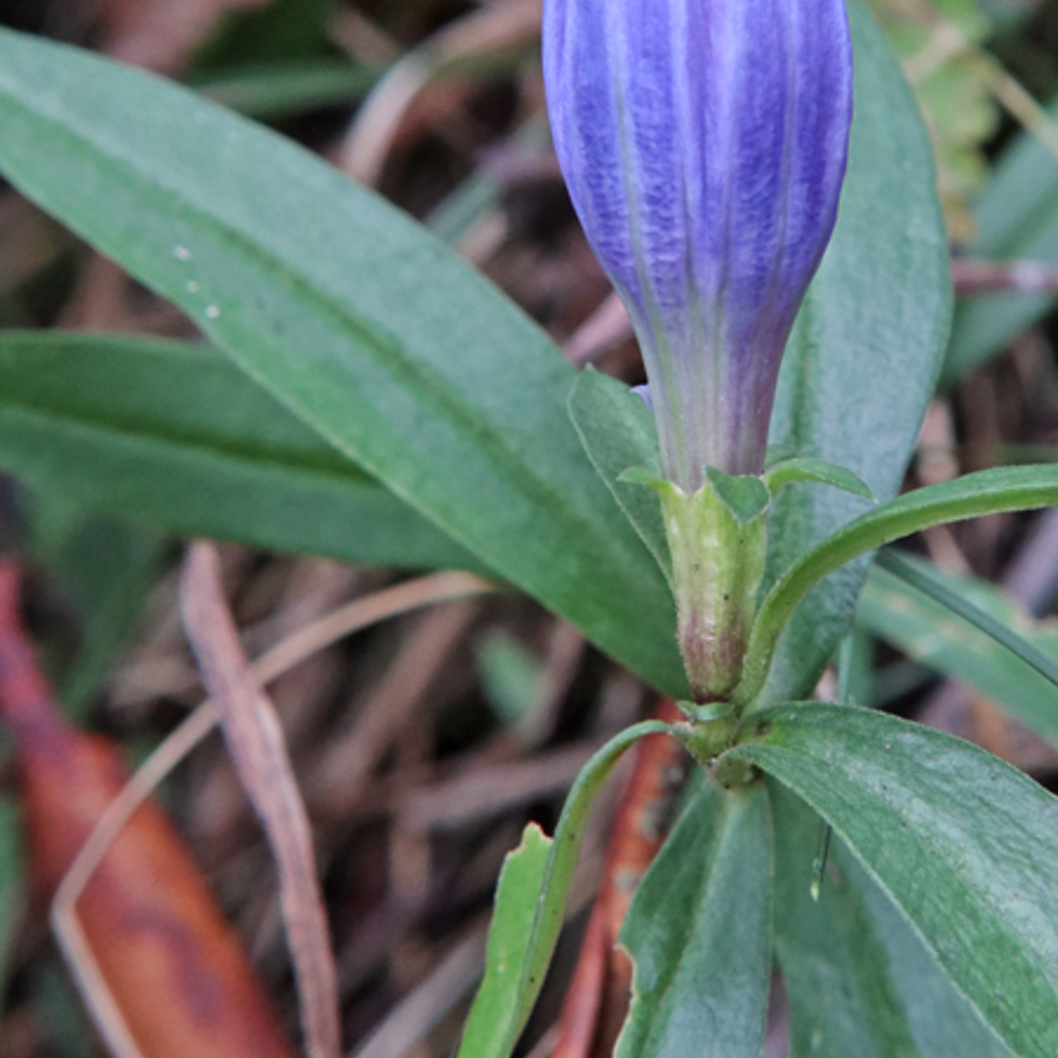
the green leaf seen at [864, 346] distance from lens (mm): 104
